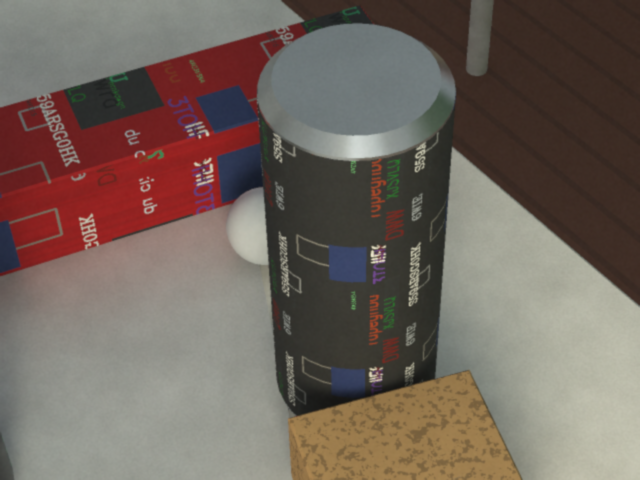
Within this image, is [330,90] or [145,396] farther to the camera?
[145,396]

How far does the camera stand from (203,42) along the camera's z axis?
1.923 ft

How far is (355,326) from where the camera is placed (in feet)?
1.314

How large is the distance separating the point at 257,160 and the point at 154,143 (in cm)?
4.2

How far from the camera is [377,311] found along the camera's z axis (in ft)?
1.301

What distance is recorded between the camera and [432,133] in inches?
14.00

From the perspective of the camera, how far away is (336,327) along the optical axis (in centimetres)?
40.2

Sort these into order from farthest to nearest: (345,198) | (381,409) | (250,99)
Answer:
(250,99) > (381,409) > (345,198)

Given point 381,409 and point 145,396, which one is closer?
point 381,409

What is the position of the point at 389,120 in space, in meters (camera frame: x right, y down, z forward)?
(0.018, -0.031, 0.354)

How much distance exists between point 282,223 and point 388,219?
32 millimetres

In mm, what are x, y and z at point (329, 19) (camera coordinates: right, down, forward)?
(4, -85, 532)

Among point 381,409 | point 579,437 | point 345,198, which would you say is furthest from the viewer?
point 579,437

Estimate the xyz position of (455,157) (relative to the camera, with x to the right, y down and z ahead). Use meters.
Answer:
(0.053, -0.032, 0.536)

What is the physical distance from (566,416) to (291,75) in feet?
0.528

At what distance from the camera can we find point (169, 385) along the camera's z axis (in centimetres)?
46.4

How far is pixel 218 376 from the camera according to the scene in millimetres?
466

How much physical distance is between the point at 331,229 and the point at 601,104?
1.468m

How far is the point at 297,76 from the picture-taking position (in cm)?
36.6

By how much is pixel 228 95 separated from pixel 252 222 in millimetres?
53

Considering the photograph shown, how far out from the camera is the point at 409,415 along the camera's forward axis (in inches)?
16.30

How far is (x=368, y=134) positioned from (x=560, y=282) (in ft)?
0.543
